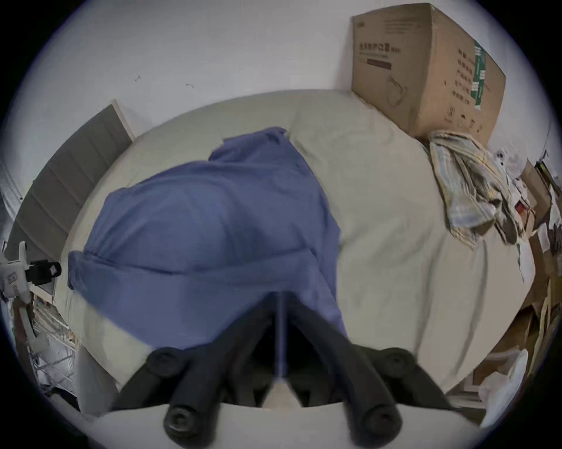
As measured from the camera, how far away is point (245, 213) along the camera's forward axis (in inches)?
9.09

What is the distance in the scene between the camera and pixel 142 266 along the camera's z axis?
210 millimetres

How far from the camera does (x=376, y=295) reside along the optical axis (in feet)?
0.54

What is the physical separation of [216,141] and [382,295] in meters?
0.50

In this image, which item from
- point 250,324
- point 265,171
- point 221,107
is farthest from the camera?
point 221,107

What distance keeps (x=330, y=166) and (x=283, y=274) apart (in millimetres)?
220

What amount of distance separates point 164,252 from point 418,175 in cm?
50.7

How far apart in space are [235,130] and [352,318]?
51.7 centimetres

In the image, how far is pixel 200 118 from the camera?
583 millimetres

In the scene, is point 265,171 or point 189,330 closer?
point 189,330

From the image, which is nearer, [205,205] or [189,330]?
[189,330]

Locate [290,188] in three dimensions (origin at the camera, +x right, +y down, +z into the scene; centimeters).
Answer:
(1.5, -5.6, 25.2)

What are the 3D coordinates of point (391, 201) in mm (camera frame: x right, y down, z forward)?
(186, -39, 237)

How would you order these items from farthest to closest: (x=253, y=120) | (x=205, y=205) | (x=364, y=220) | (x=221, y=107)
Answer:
1. (x=221, y=107)
2. (x=253, y=120)
3. (x=205, y=205)
4. (x=364, y=220)

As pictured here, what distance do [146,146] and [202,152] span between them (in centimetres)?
47.4

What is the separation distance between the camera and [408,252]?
0.19m

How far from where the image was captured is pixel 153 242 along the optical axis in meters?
0.23

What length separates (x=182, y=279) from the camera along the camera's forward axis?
196 mm

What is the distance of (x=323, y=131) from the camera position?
37.9 centimetres

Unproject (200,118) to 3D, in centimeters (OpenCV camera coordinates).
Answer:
(-35.6, -47.4, 58.8)

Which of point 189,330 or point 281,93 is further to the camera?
point 281,93

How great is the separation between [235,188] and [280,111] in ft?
1.36

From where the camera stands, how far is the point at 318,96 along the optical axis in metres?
0.60
